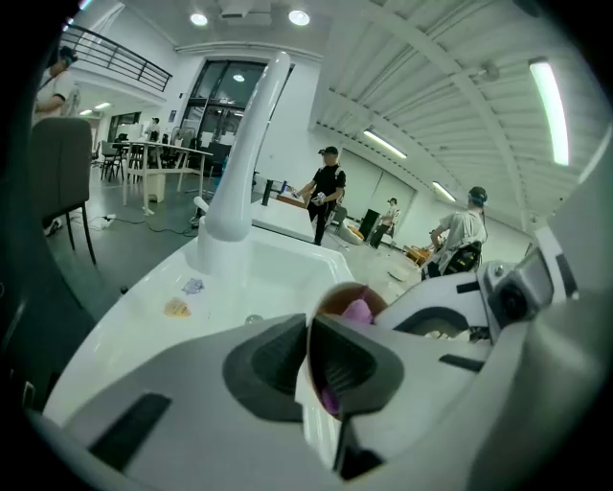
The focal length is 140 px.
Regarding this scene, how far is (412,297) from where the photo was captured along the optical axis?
82mm

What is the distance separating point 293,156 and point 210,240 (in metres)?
4.055

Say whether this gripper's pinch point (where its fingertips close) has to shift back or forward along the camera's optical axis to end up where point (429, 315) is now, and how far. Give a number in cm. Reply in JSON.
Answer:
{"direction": "back", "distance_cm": 4.0}

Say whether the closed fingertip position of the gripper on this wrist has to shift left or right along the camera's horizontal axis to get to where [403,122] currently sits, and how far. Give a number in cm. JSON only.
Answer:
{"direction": "right", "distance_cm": 170.0}

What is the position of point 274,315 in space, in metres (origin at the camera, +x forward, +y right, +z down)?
(0.406, -0.098, 0.222)

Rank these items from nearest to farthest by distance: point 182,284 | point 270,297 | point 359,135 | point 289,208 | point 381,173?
point 182,284 → point 270,297 → point 289,208 → point 359,135 → point 381,173

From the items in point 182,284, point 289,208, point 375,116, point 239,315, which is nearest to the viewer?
point 182,284

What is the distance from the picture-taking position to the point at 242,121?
167 mm

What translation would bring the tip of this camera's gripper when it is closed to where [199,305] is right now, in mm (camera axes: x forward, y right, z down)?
(92, -190, 53)

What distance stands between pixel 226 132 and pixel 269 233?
4.642m

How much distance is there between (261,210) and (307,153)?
3607 mm

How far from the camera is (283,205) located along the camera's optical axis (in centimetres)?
110.3

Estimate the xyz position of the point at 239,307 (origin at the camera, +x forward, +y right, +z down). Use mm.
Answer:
(378, -195, 188)

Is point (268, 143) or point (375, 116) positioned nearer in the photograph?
point (375, 116)

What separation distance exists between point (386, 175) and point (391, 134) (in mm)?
1740

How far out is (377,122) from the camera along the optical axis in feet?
7.196

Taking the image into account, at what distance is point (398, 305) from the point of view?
8.6 cm

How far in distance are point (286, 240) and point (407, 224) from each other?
5216 millimetres

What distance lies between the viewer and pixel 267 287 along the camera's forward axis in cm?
47.7

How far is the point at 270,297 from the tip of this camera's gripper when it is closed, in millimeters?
386

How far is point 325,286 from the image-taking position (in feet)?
1.481

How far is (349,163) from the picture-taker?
3.882m

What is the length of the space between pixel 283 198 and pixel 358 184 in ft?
10.762

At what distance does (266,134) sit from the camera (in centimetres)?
321.9

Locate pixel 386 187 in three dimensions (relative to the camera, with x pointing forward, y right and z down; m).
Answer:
(4.120, 2.552, -1.778)

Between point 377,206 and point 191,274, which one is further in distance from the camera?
point 377,206

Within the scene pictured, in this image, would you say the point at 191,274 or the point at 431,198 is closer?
the point at 191,274
